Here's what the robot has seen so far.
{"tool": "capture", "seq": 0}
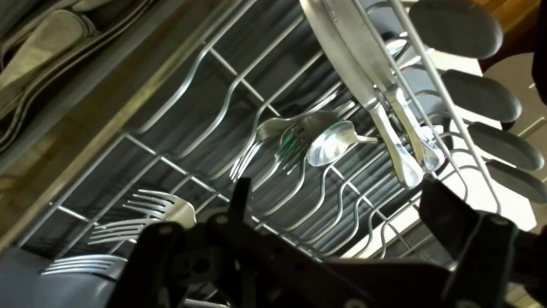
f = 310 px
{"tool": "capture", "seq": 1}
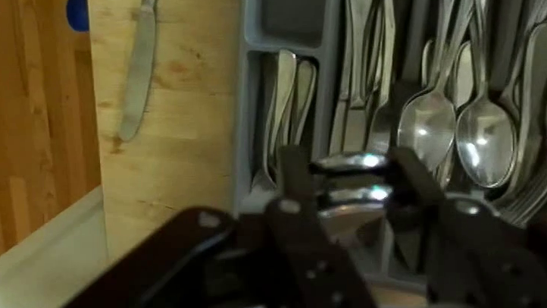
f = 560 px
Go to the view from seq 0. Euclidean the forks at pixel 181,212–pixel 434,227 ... 20.2 centimeters
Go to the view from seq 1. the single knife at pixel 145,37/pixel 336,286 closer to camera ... pixel 336,286
